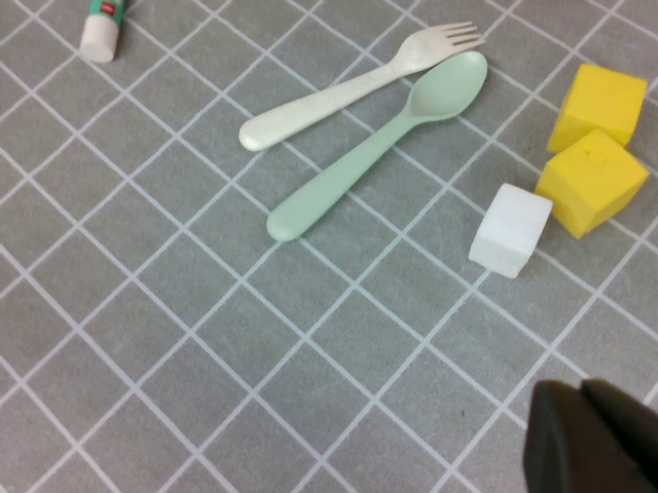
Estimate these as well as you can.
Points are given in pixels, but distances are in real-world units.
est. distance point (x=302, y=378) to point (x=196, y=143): 157mm.
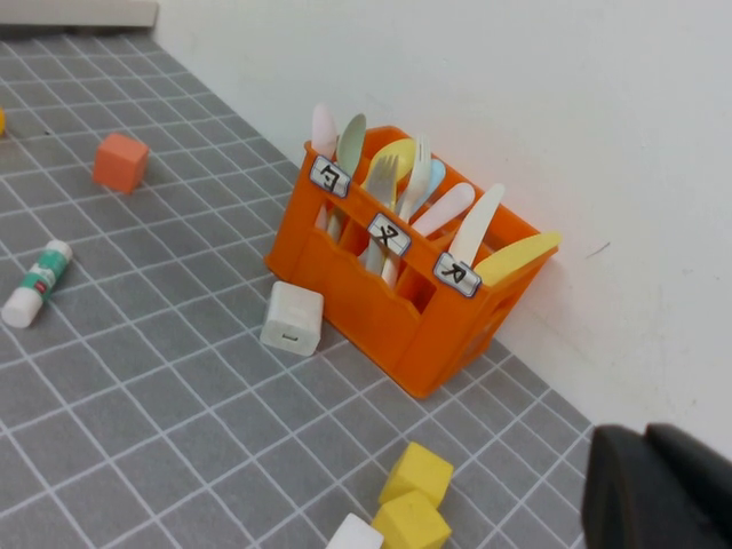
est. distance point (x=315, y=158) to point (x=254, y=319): 142mm.
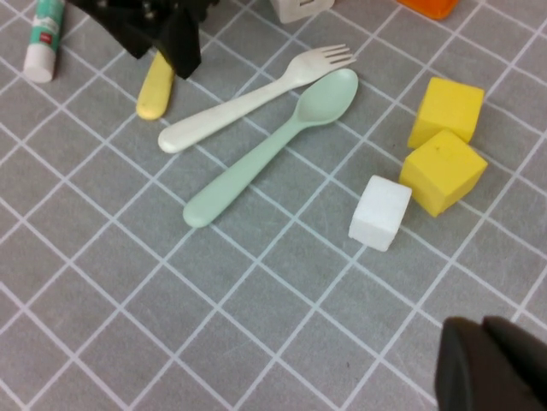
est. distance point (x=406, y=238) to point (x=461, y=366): 251mm.
